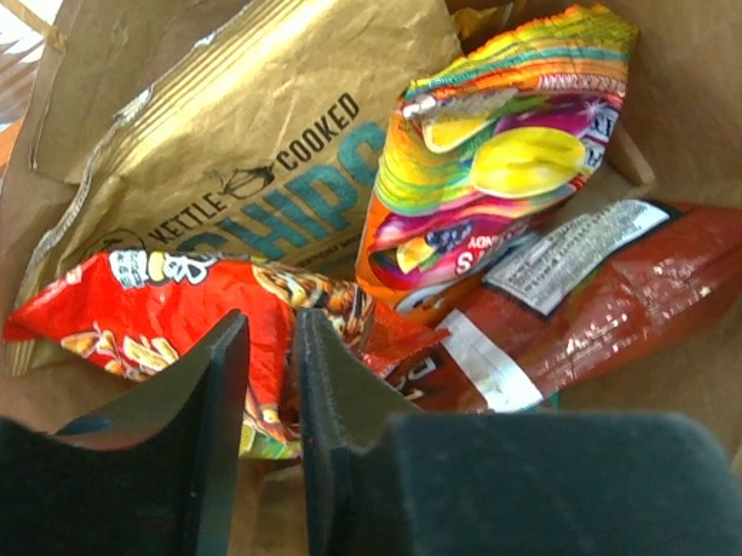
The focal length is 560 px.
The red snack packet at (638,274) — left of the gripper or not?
no
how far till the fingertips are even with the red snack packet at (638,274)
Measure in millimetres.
24 mm more.
